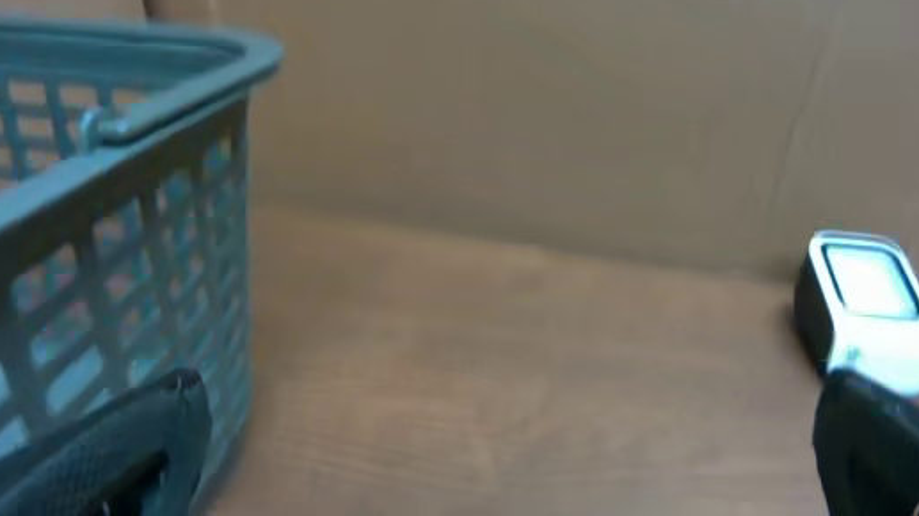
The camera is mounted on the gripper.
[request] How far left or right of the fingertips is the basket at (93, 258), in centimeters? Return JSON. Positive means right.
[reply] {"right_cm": -15.0}
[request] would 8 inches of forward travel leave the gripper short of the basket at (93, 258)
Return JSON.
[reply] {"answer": false}
